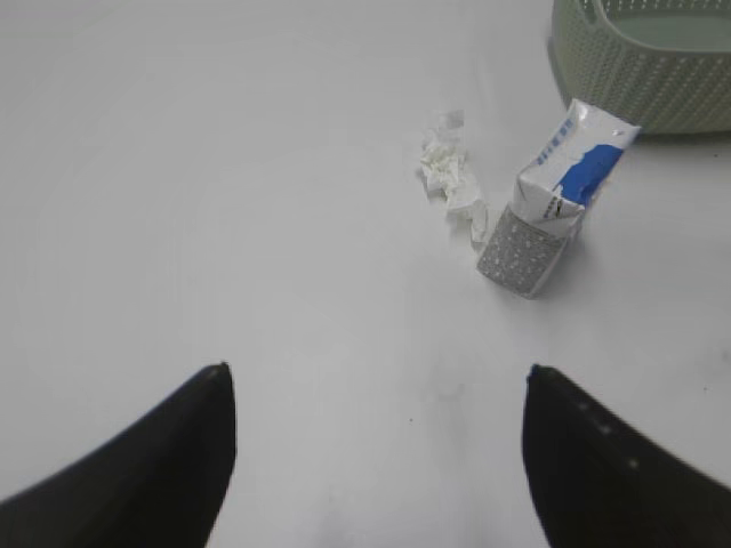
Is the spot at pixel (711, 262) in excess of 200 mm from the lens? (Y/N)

Y.

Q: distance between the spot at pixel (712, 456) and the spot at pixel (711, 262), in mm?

127

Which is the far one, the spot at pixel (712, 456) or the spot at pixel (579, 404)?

spot at pixel (712, 456)

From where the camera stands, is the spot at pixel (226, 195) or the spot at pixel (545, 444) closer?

spot at pixel (545, 444)

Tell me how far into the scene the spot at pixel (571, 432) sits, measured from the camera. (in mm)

94

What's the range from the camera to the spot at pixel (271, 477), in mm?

307

